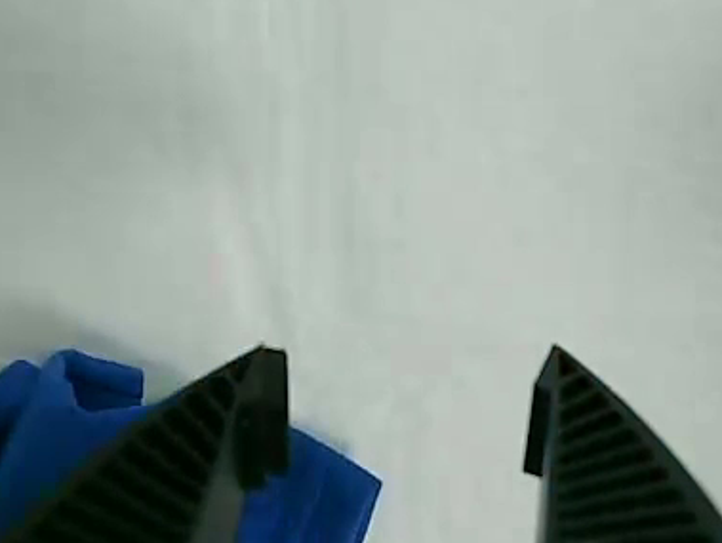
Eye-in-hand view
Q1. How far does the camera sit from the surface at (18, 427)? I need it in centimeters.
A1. Its depth is about 18.4 cm.

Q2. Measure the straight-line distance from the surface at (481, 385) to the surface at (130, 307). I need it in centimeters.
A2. roughly 8.7 cm

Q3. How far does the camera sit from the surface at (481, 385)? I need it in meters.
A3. About 0.209 m from the camera.

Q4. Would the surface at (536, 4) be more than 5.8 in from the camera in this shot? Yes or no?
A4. yes

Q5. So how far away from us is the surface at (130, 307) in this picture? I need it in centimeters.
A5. The surface at (130, 307) sits about 20.7 cm away.

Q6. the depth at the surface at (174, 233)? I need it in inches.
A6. I'd estimate 8.0 in.

